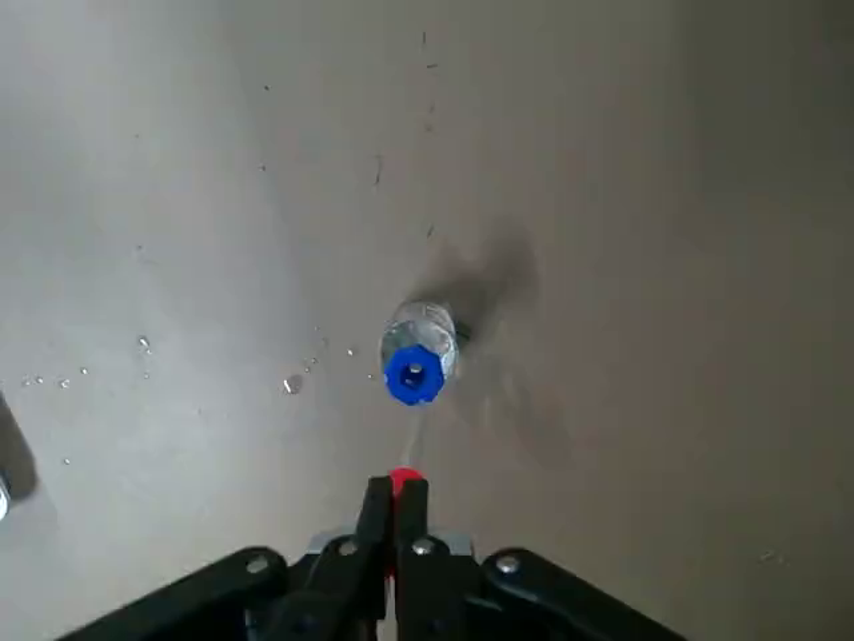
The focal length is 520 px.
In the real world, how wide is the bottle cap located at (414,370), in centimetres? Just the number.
3.3
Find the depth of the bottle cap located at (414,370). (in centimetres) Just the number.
31.2
